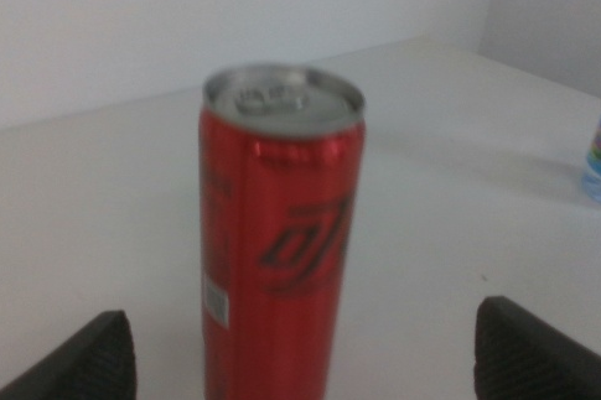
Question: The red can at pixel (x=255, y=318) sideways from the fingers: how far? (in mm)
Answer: left by 17 millimeters

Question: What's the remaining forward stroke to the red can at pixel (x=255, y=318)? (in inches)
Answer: 3.2 inches

